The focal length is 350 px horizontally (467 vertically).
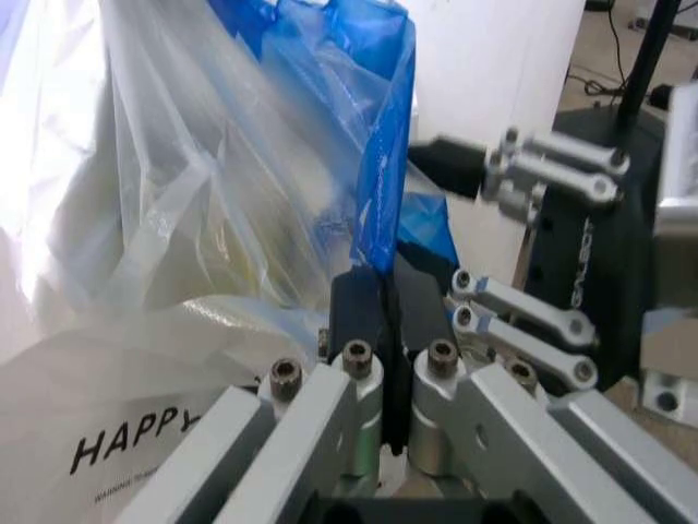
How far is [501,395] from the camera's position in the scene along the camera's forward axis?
0.072 meters

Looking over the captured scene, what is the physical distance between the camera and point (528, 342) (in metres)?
0.153

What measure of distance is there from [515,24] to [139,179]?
423mm

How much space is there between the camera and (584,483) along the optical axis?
0.190 feet

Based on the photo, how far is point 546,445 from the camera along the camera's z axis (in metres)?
0.063

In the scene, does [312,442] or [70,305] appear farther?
[70,305]

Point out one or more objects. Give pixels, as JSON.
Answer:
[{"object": "white bag", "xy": [120, 438]}]

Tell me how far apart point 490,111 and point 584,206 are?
1.065 ft

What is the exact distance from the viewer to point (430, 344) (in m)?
0.095

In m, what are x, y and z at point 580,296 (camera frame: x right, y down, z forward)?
(0.101, 0.010, 0.153)

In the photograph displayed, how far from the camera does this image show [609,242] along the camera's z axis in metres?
0.150

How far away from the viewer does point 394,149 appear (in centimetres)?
12.8

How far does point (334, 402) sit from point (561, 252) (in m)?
0.136

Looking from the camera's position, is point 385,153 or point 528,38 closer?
point 385,153

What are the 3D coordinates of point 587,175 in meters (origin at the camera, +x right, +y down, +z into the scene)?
(0.113, -0.032, 0.165)

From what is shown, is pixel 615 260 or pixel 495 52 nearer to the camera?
pixel 615 260

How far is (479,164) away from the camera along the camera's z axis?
0.645ft

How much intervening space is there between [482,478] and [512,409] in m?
0.016
